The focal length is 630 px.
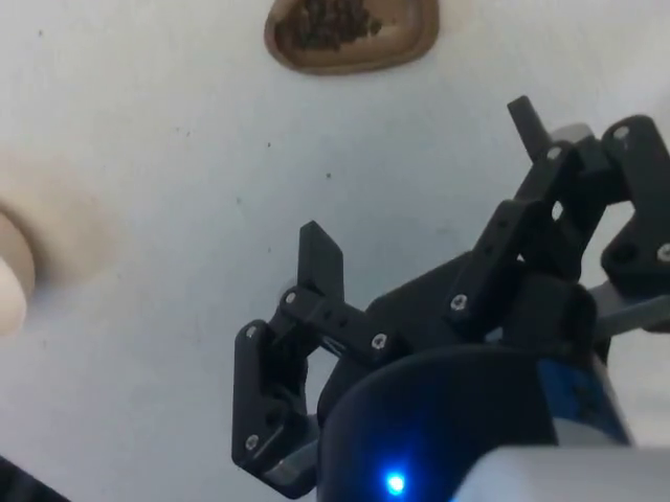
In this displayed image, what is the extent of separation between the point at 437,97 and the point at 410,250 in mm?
120

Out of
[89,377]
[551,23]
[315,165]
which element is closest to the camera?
[551,23]

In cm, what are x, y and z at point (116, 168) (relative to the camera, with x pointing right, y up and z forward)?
(-15.0, 6.4, 43.7)

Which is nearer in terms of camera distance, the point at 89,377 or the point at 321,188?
the point at 321,188

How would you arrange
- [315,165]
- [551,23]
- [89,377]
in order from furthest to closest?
1. [89,377]
2. [315,165]
3. [551,23]

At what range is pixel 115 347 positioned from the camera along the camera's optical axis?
55.7cm

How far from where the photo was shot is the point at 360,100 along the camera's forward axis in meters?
0.393

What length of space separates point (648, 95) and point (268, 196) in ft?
0.805

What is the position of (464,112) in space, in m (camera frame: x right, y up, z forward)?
(0.078, 0.092, 0.393)

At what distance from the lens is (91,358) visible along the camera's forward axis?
1.865 feet

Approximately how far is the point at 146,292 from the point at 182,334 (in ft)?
0.170

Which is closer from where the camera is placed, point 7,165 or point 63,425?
point 7,165

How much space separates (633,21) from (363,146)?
0.168 metres

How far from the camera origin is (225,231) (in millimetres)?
466

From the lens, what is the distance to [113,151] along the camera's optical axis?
42.9 centimetres

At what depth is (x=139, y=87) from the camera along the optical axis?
397 millimetres

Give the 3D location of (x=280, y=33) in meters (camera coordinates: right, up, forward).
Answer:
(-0.032, 0.127, 0.354)

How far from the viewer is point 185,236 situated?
472 millimetres

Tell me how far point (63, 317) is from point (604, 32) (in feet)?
1.486

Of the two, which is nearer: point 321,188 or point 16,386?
point 321,188

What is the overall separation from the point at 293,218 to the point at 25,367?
1.016ft

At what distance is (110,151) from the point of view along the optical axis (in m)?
0.429

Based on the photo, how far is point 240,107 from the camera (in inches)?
15.78
